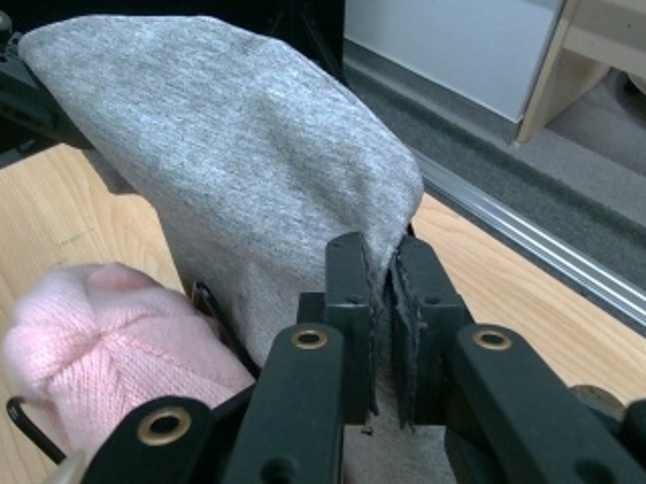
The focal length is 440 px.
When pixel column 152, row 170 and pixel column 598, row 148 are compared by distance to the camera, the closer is pixel column 152, row 170.
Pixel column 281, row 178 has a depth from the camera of 11.0 cm.
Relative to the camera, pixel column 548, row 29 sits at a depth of 111.5 cm.
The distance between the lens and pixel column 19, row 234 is 41.2 cm.
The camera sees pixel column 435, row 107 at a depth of 151.1 cm.
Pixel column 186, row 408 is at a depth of 5.9 cm.
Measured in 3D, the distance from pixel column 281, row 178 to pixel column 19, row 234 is 40.5 cm.
